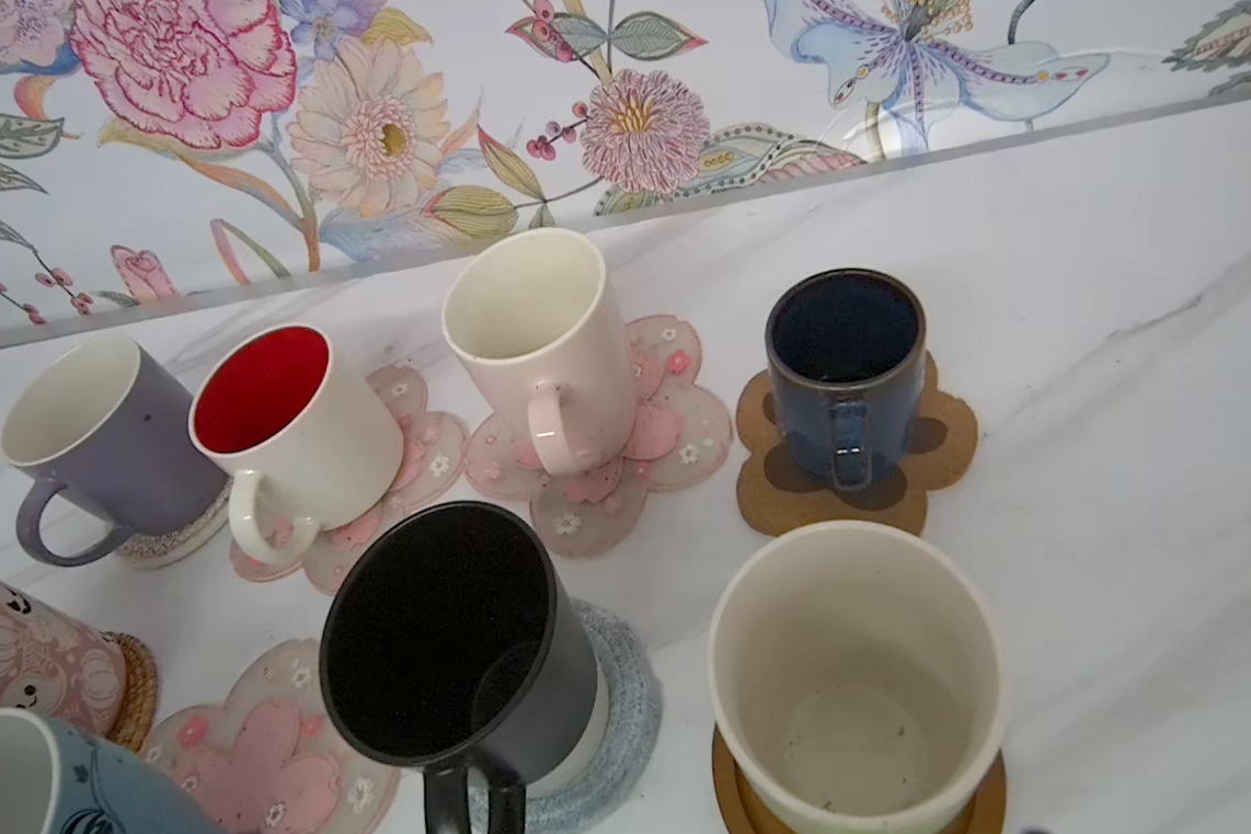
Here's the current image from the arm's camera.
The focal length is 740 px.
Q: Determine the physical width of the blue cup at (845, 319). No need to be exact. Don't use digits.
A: six centimetres
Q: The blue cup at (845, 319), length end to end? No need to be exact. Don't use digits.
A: nine centimetres
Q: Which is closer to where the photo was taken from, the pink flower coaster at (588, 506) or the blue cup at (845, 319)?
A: the blue cup
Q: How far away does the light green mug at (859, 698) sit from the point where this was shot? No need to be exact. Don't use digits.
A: twenty-nine centimetres
